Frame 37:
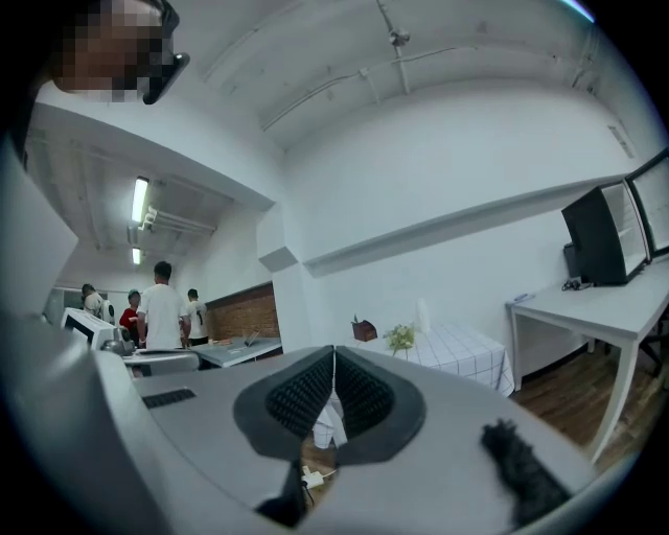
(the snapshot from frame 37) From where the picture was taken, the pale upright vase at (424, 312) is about eighty-six centimetres away.
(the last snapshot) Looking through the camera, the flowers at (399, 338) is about seventy-three centimetres away.
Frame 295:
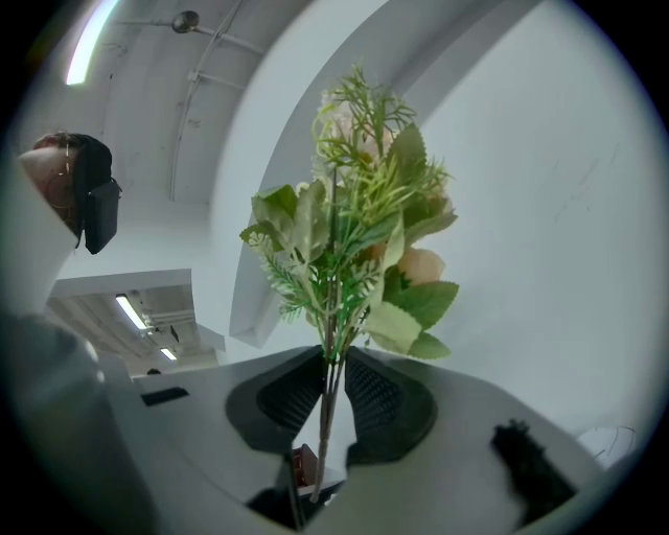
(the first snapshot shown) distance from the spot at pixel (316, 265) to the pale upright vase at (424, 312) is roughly one hundred eight centimetres
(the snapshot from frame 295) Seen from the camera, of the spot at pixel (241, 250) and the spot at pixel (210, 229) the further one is the spot at pixel (210, 229).
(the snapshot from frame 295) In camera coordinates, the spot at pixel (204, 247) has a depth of one hundred twenty-two centimetres.
